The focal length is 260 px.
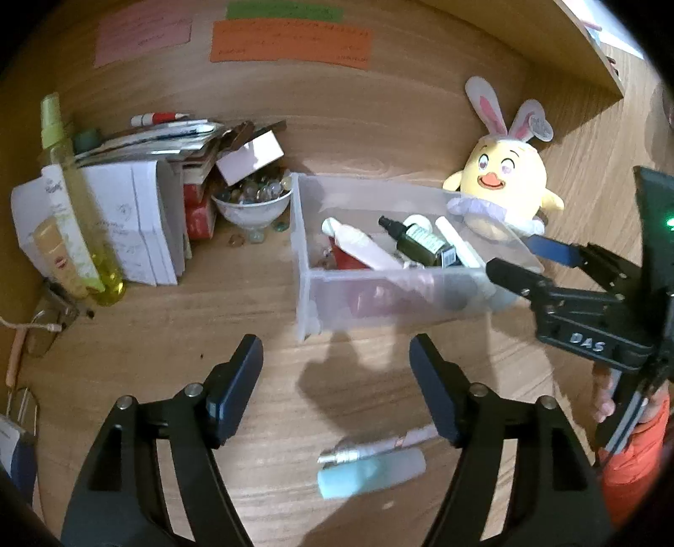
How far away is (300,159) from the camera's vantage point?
13.61 inches

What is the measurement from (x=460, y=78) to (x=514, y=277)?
36.1cm

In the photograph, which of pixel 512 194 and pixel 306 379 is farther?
pixel 512 194

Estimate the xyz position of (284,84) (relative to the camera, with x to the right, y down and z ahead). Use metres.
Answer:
(-0.067, -0.242, 0.265)

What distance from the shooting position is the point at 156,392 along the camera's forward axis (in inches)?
5.92

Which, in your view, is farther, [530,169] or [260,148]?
[530,169]

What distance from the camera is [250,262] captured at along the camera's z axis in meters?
0.274

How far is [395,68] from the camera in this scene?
0.276m

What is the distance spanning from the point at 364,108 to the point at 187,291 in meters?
0.327

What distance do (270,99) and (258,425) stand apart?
0.355 m

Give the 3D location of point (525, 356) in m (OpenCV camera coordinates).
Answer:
(0.209, 0.093, 0.219)

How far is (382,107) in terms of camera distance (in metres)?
0.317

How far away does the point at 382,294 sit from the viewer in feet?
0.623

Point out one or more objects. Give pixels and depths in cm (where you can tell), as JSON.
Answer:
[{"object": "silver cap", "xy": [345, 456], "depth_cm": 13.6}, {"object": "tall yellow spray bottle", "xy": [80, 202]}]

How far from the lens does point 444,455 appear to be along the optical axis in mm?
146

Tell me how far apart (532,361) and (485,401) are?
9.26 inches

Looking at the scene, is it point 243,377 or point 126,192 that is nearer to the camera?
point 243,377

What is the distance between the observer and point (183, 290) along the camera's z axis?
229 mm
